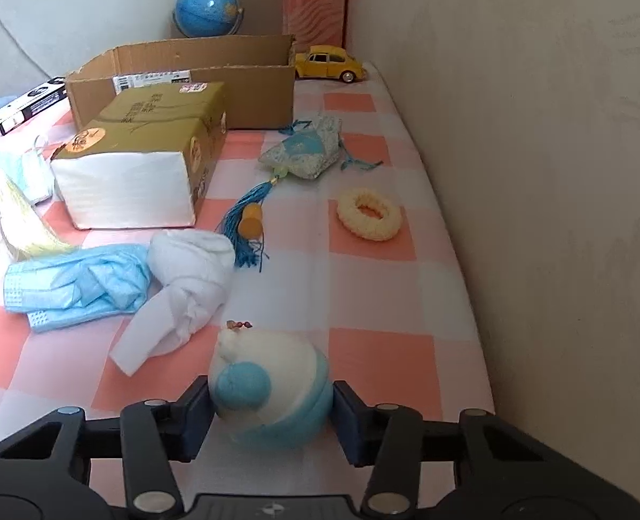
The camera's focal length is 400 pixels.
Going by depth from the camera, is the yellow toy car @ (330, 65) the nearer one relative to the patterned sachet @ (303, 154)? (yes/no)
no
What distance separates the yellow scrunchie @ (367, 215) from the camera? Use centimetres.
26.8 cm
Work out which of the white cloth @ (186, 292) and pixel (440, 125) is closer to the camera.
the white cloth @ (186, 292)
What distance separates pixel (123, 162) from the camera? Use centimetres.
21.2 cm
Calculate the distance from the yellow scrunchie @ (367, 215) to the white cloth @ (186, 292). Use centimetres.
14.1 cm
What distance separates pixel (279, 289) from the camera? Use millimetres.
216 mm
